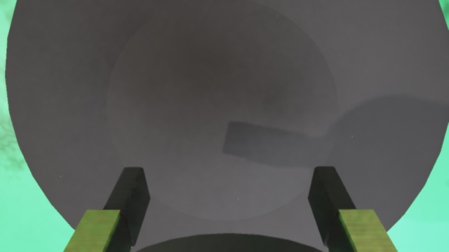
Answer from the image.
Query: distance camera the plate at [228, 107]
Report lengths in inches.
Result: The depth is 6.6 in.
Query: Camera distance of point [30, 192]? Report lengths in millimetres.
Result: Point [30, 192] sits about 205 mm away.
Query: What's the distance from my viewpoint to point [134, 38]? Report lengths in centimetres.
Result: Looks like 15.9 cm.
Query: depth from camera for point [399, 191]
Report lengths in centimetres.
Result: Depth: 16.5 cm.
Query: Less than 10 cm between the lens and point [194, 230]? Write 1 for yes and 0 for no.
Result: 0
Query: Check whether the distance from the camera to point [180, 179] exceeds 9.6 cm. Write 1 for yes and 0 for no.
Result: 1
